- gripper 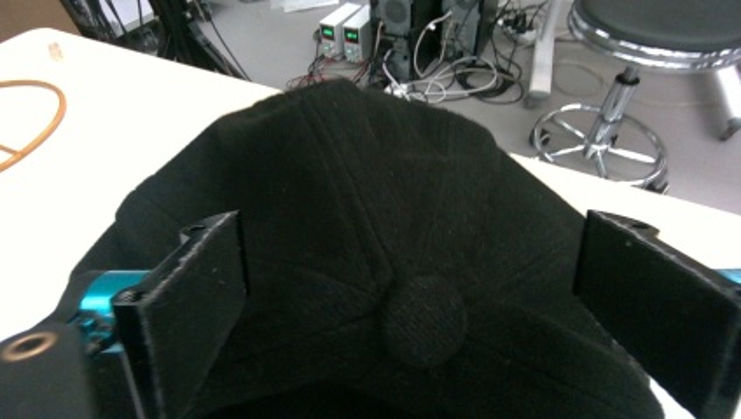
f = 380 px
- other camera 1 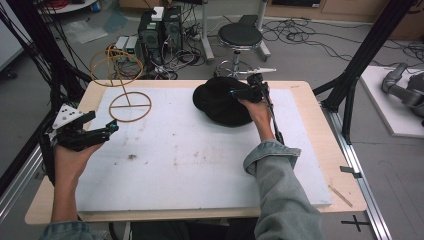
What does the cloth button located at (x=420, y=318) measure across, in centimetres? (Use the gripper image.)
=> 1.8 centimetres
